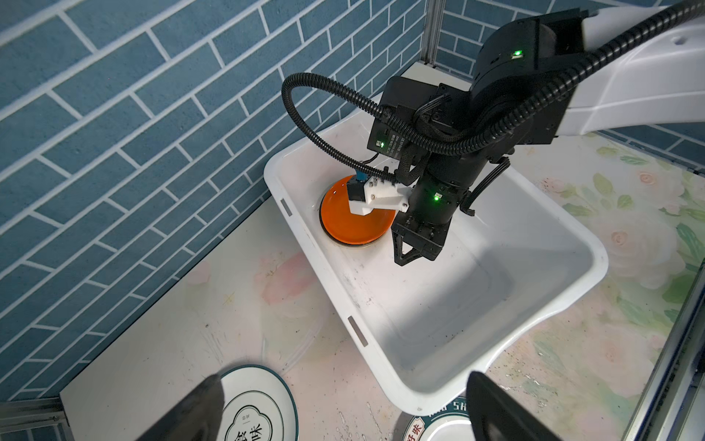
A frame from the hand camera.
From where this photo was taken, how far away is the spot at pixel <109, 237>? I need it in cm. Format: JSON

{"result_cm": 39.9}

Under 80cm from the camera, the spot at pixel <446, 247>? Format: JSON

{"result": true}

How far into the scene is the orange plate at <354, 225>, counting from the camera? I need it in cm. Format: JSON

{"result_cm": 49.6}

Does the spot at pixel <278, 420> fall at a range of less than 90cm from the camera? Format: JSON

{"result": true}

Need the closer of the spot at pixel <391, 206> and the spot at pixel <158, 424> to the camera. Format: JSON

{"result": "spot at pixel <158, 424>"}

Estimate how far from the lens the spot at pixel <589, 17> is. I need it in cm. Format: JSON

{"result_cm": 16.6}

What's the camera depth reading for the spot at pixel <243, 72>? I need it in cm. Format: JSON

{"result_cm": 40.6}

